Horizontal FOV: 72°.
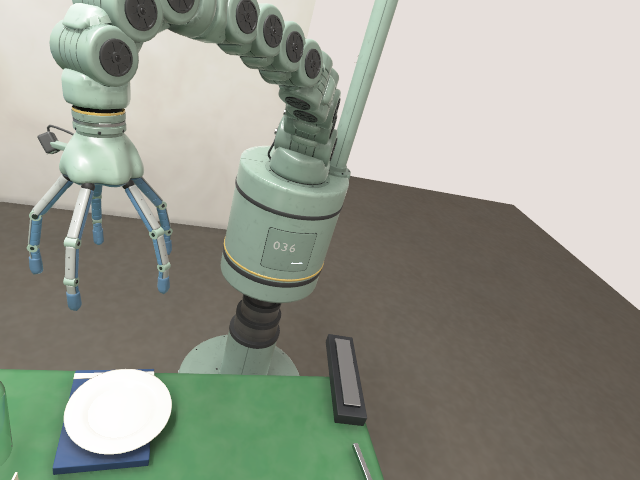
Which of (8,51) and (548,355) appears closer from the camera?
(8,51)

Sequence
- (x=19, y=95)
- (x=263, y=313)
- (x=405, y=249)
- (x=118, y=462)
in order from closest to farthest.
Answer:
1. (x=118, y=462)
2. (x=263, y=313)
3. (x=19, y=95)
4. (x=405, y=249)

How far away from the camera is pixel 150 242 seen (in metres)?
2.494

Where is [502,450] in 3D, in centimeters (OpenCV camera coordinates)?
(79.3, 91.5, 189.7)

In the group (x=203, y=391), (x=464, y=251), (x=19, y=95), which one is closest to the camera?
(x=203, y=391)

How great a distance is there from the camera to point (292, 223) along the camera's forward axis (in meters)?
1.060

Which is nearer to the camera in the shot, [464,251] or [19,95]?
[19,95]

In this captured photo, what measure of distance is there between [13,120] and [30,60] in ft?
1.090

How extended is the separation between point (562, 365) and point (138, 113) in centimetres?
278.2

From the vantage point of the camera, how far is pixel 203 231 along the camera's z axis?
2.740 m

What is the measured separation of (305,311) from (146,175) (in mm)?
1214

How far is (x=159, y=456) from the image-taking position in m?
0.697

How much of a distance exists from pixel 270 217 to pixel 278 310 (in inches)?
16.01

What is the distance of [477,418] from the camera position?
6.616 feet

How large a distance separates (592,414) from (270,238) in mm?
2129

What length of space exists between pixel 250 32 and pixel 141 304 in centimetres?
172.1

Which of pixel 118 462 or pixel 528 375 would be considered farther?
pixel 528 375

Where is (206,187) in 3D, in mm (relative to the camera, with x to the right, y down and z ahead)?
(-688, -318, 2647)

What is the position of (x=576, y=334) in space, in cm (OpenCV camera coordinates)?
(169.6, 62.5, 288.7)

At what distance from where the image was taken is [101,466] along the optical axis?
0.650 metres

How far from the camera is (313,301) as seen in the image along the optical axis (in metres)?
2.433

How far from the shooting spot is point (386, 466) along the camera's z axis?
66.13 inches

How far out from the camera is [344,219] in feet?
11.242
